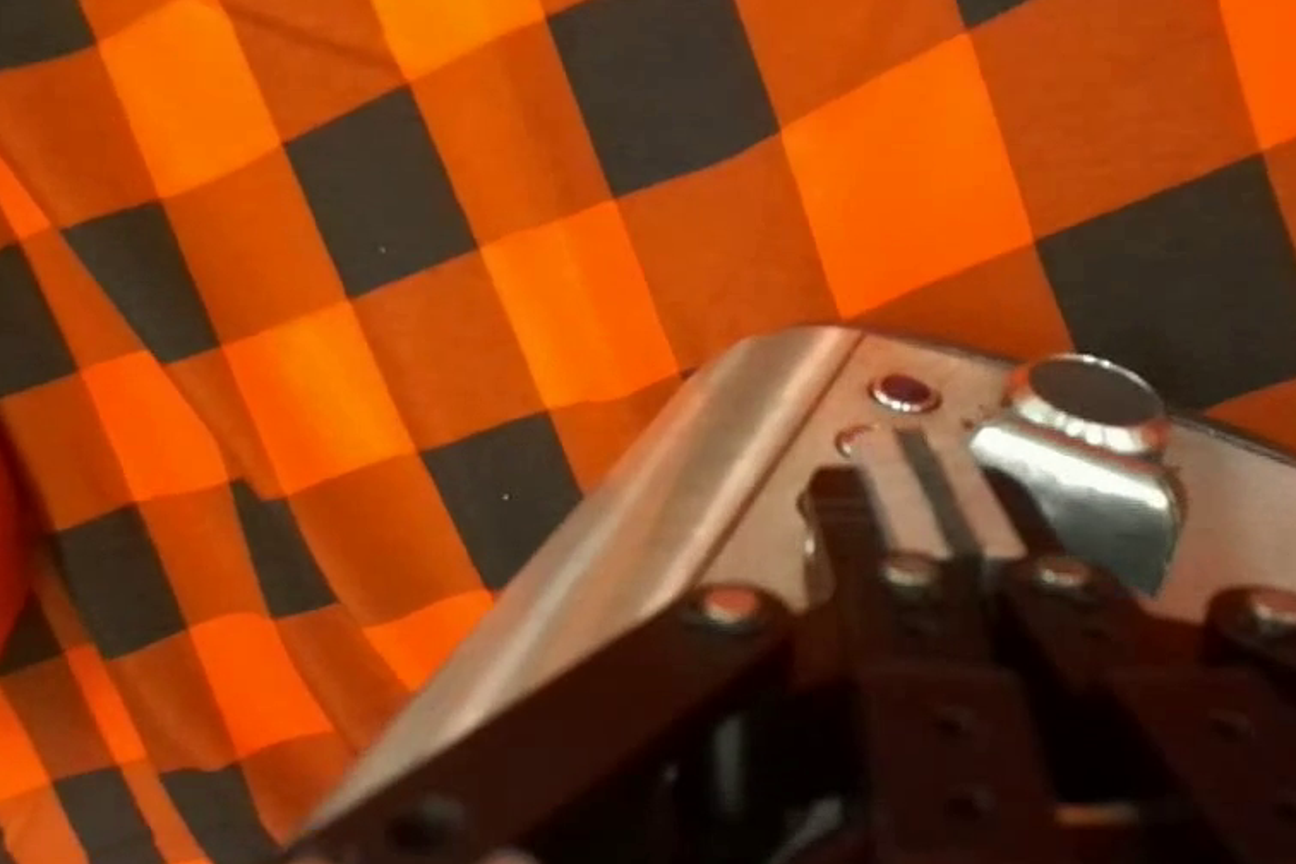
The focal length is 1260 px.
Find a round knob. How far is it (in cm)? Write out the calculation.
Pixel: (1079, 396)
Endpoints: (1013, 374), (1168, 426)
Span in pixels = sqrt((1168 - 1013)^2 + (426 - 374)^2) = 163 px
Actual span: about 2.3 cm
Depth = focal length * actual span / span in pixels = 1260 * 2.3 / 163 = 17.8 cm
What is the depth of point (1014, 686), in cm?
10.4
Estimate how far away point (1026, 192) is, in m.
0.232
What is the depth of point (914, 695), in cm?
10.3
